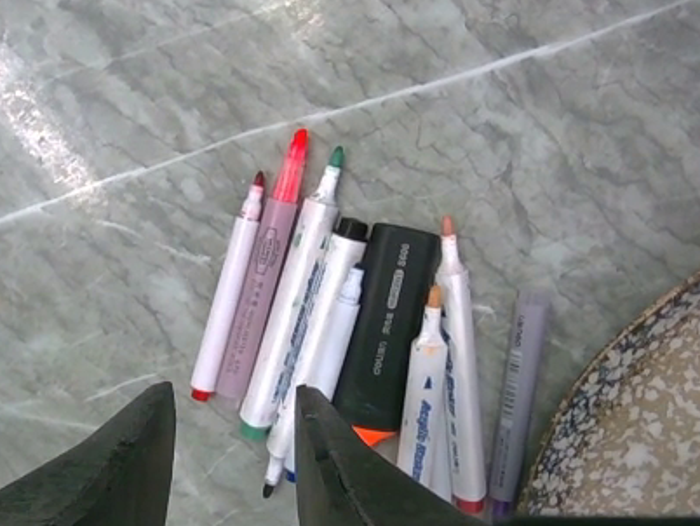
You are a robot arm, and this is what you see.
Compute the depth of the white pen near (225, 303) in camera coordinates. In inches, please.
10in.

